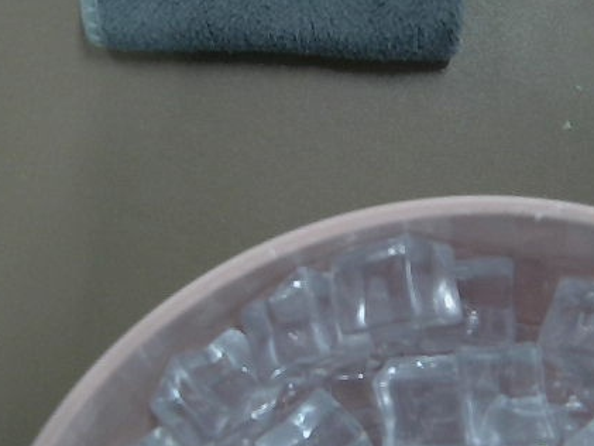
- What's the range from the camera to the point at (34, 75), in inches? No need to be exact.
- The point at (34, 75) sits about 9 inches away.
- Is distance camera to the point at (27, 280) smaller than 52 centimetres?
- yes
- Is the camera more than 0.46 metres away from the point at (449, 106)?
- no
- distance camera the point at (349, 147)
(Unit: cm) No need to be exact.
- About 22 centimetres from the camera.
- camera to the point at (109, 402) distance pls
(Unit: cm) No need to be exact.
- About 14 centimetres.
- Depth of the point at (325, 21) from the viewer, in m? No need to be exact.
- It's 0.21 metres away.
